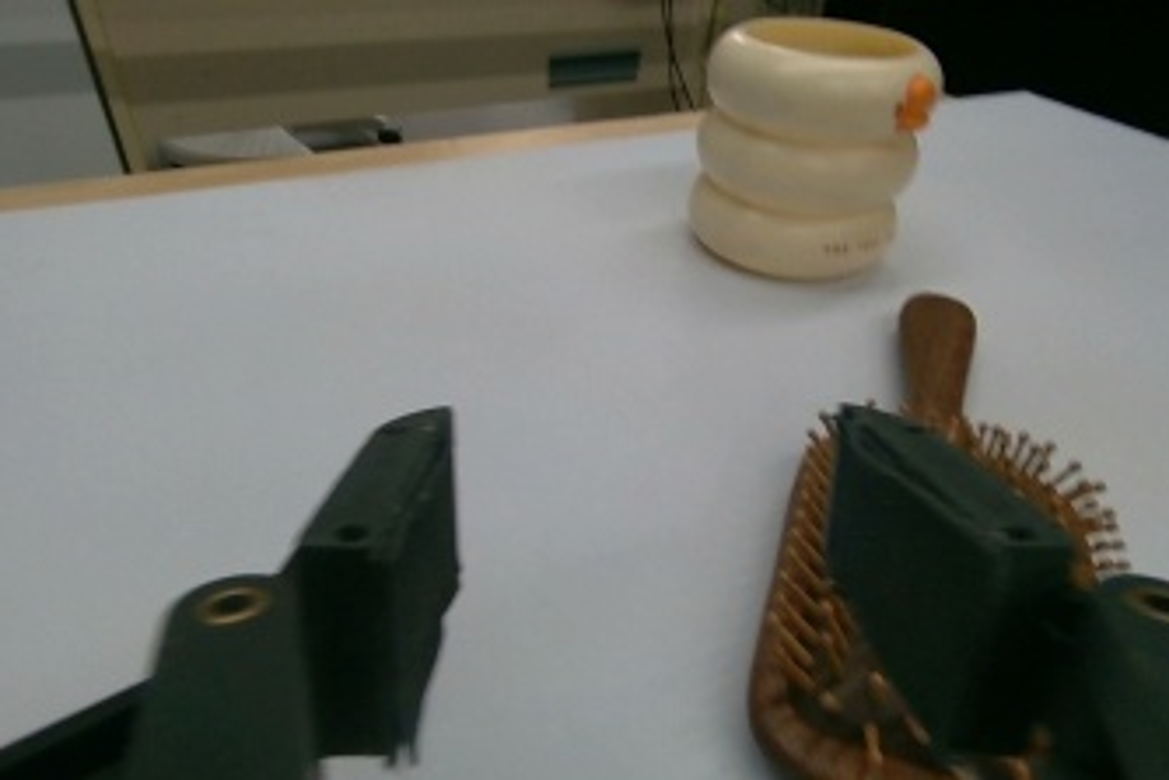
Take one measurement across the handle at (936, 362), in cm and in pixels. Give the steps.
Real span ≈ 2.5 cm
Endpoints: (904, 362), (971, 362)
Span in the image = 971 - 904 = 67 px
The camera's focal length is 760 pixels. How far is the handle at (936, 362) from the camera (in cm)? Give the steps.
Distance = focal length × real span / span in the image = 760 × 2.5 / 67 = 28.4 cm
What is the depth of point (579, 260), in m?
0.373
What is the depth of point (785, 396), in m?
0.291
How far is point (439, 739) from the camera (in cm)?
17.8
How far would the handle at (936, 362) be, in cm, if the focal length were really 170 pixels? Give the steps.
Distance = focal length × real span / span in the image = 170 × 2.5 / 67 = 6.3 cm
